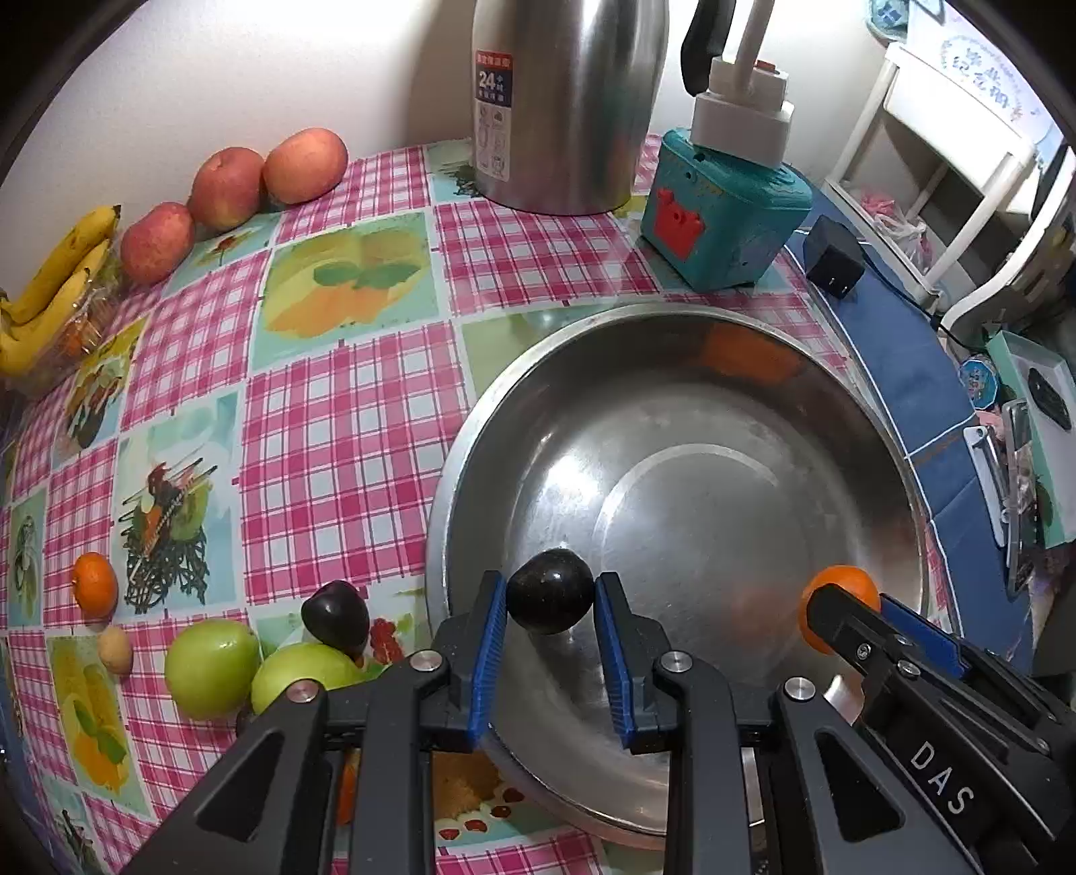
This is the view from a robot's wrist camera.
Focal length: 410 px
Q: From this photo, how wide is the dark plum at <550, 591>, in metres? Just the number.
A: 0.026
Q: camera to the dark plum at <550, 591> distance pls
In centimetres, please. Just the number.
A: 10.9
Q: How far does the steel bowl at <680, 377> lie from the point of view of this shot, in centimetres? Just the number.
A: 19.2
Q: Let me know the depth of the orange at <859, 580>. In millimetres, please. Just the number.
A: 125
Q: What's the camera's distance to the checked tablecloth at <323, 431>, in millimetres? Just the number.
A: 176
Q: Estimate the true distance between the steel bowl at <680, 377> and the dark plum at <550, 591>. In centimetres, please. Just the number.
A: 13.2
